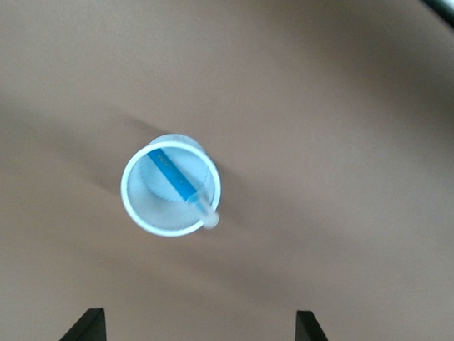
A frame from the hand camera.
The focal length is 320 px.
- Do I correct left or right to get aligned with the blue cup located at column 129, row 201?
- I'd say left.
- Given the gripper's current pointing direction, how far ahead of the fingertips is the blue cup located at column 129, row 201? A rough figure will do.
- 135 millimetres ahead.
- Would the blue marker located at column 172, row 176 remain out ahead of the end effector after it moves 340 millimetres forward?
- No
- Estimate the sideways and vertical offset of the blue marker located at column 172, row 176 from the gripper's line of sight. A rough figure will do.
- Move 46 millimetres to the left and 64 millimetres up to align with the blue marker located at column 172, row 176.
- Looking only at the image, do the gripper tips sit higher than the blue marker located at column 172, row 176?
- No.
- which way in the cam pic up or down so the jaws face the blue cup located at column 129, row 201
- Up.
